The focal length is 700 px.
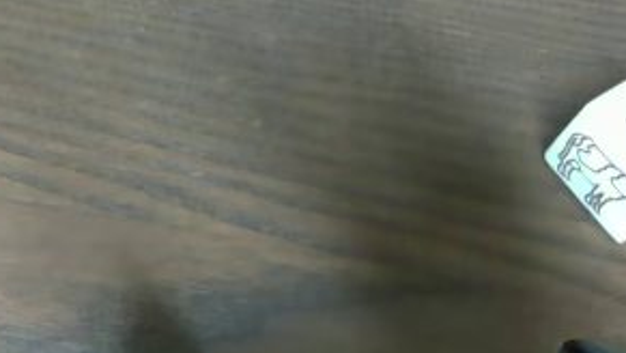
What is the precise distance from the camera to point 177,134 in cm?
20.0

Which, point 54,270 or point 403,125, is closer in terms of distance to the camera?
point 54,270

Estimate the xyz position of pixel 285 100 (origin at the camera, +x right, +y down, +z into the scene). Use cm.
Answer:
(-0.9, -2.3, 20.8)

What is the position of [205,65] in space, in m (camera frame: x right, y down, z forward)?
(-0.033, -0.034, 0.211)

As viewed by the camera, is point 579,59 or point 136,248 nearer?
point 136,248

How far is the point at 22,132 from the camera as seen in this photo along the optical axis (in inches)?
7.70

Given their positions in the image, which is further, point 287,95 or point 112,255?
point 287,95

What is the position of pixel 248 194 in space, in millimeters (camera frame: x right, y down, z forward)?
(-19, 5, 195)

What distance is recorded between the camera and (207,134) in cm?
20.1

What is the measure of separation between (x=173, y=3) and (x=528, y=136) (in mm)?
115

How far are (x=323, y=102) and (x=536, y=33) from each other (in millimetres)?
72

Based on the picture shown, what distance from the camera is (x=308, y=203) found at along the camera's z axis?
196mm

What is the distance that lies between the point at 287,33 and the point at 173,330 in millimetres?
97

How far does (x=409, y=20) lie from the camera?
0.224 meters

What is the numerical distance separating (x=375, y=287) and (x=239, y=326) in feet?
0.121

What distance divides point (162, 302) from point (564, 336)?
0.336 ft

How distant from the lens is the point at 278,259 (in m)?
0.189

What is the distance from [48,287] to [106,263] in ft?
0.053

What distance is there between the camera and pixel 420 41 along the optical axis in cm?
22.1

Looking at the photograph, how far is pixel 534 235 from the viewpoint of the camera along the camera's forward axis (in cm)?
19.9

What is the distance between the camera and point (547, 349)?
0.612 feet
